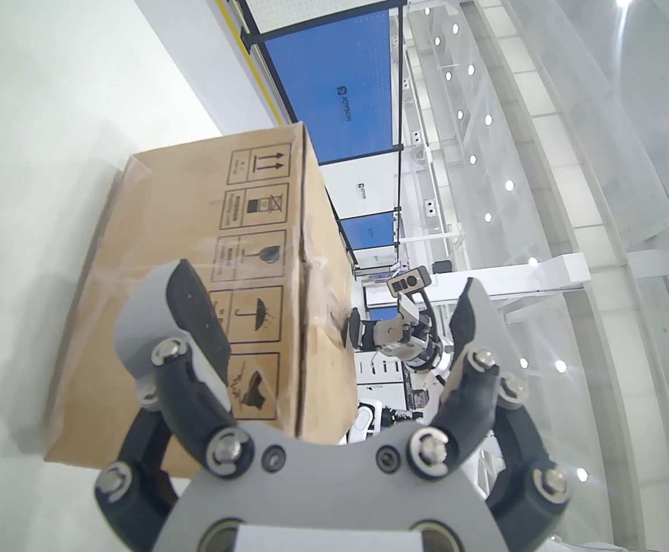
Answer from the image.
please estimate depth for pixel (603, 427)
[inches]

163.3

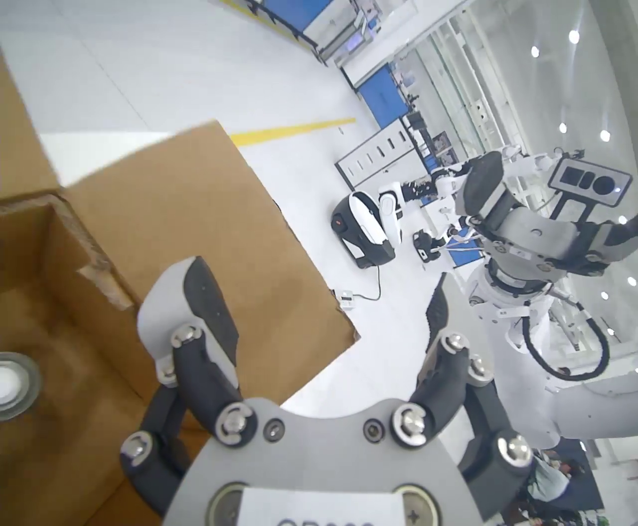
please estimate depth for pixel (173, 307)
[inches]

3.3

